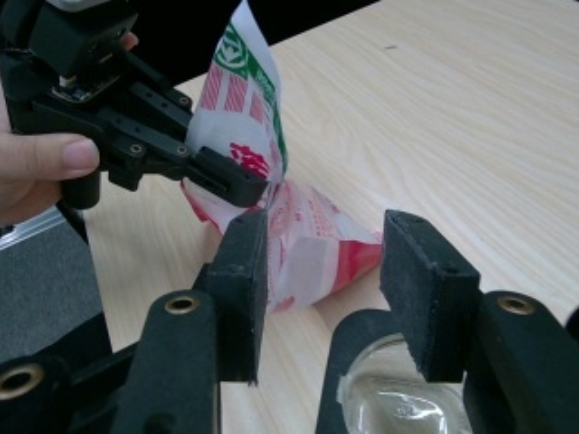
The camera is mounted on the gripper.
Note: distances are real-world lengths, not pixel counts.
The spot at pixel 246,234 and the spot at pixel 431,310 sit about 4 cm from each other.
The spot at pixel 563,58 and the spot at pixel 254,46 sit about 36 cm from each other.
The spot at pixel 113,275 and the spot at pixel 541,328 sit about 31 cm from each other.
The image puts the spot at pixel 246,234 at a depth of 9 cm.
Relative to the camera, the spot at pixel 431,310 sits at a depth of 8 cm.
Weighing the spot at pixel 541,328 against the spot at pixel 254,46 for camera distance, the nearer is the spot at pixel 541,328.
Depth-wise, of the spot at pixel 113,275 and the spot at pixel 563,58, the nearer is the spot at pixel 113,275.
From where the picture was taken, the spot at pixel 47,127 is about 19 cm away.
